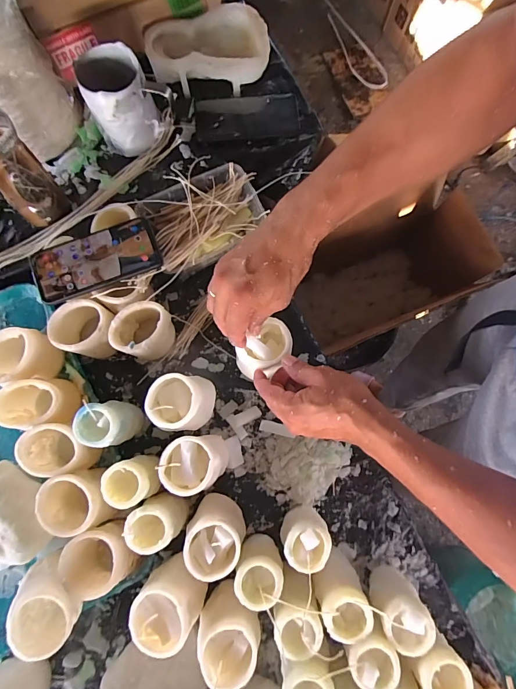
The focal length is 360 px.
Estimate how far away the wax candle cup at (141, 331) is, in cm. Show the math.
Edges: (107, 334), (175, 334)
Real size across the line of sight: about 9.5 cm
Size in the image = 175 - 107 = 68 px
Distance = focal length * real size / size in the image = 360 * 9.5 / 68 = 50.3 cm
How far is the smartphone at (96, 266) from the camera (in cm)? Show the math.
Edges: (35, 283), (157, 243)
Real size across the line of sight: about 16.4 cm
Size in the image = sqrt((157 - 35)^2 + (283 - 243)^2) = 128 px
Distance = focal length * real size / size in the image = 360 * 16.4 / 128 = 46.1 cm
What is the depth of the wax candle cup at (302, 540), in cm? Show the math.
Edges: (306, 505), (306, 574)
Real size across the line of sight: about 8.3 cm
Size in the image = 574 - 505 = 69 px
Distance = focal length * real size / size in the image = 360 * 8.3 / 69 = 43.3 cm
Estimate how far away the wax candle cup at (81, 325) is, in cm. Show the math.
Edges: (46, 329), (108, 329)
Real size across the line of sight: about 8.5 cm
Size in the image = 108 - 46 = 62 px
Distance = focal length * real size / size in the image = 360 * 8.5 / 62 = 49.4 cm
